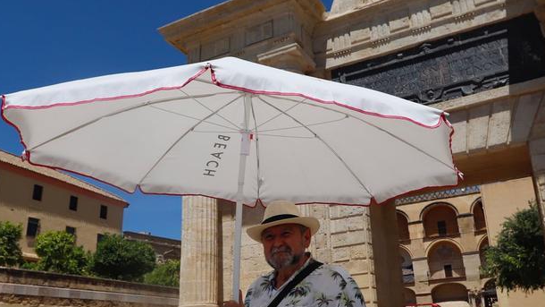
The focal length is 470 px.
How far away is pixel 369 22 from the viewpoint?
11.5 meters

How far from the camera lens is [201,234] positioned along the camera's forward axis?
1094 cm

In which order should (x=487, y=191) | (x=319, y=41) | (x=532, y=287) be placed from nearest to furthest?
(x=319, y=41)
(x=532, y=287)
(x=487, y=191)

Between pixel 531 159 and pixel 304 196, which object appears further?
pixel 531 159

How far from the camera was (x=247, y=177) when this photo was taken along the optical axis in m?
3.68

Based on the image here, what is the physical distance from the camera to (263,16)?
12.0 meters

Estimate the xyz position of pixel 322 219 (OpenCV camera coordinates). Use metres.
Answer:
(1.13, 1.48, 10.40)

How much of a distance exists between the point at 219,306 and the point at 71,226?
29458 millimetres

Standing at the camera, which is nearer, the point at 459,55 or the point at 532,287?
the point at 459,55

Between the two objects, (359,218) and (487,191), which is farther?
(487,191)

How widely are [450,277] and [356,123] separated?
4281cm

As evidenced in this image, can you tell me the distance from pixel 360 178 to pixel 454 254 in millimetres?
42866

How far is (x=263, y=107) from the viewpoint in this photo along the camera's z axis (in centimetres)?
348

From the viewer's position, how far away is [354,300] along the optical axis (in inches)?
88.3

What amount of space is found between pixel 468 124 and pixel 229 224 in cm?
586

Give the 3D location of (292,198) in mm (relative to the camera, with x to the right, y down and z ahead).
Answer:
(162, 338, 3533)

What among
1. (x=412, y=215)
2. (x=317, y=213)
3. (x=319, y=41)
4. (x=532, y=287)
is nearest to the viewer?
(x=317, y=213)

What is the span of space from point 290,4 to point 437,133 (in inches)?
352

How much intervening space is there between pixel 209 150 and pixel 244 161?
2.55ft

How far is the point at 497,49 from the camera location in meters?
9.67

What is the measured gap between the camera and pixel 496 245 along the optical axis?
1075 inches

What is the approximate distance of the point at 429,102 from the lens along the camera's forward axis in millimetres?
9965

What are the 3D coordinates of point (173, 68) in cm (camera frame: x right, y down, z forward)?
(-57, -49, 286)
